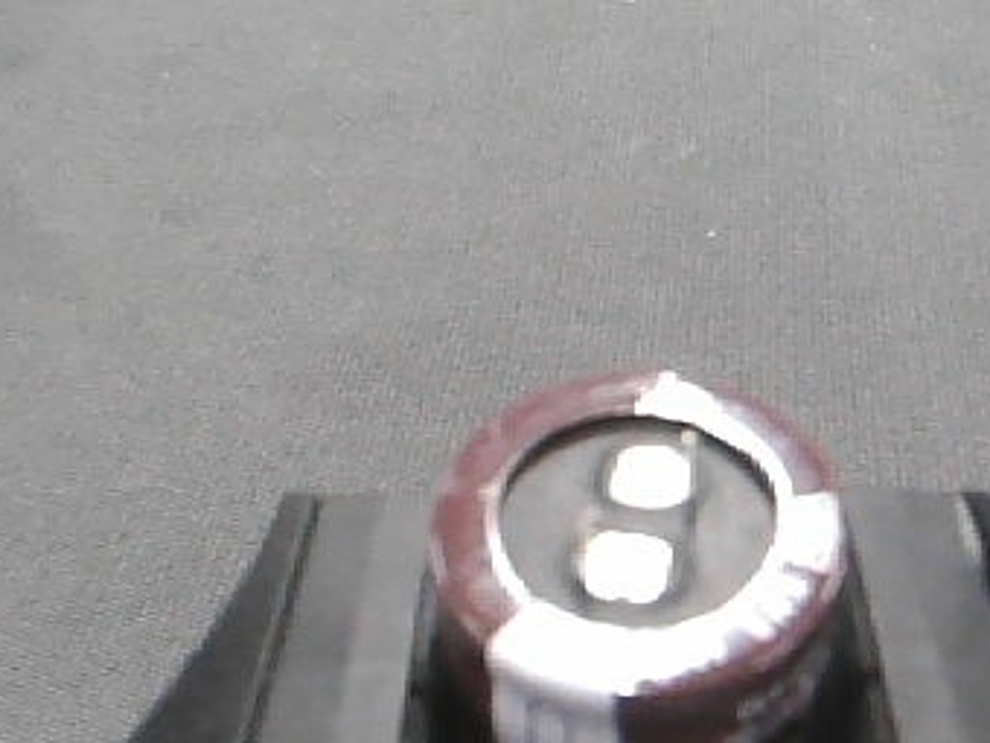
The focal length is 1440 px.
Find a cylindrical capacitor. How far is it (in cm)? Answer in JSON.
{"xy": [639, 528], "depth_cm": 10.0}
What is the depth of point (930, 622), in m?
0.10
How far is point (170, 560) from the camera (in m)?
0.34
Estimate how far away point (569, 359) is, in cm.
39.3
